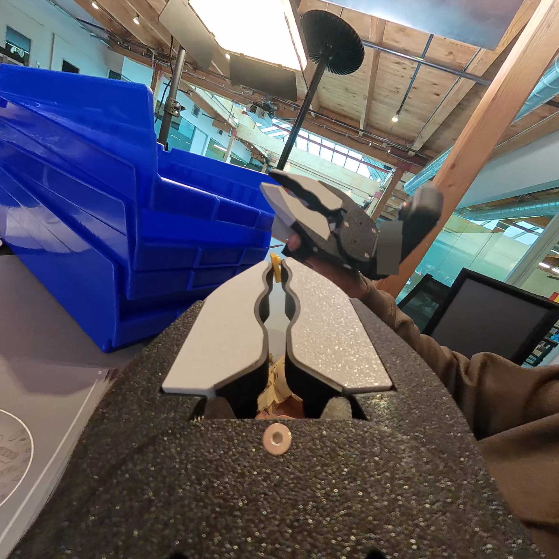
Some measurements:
I need to know if point column 147, row 146 is closer than 1 foot to the camera. True or false?
=> True
How far off is point column 497, row 424 from point column 437, row 116? Round it.
=> Going straight from point column 437, row 116 to point column 497, row 424 covers 16 feet.
Which sits closer to the camera, point column 369, row 84 or point column 413, row 6, in this frame?
=> Looking at point column 369, row 84 and point column 413, row 6, what sits nearer the lens is point column 413, row 6.
Please report the distance between the lens and point column 497, row 424. Round it.
=> In camera coordinates, point column 497, row 424 has a depth of 1 foot.
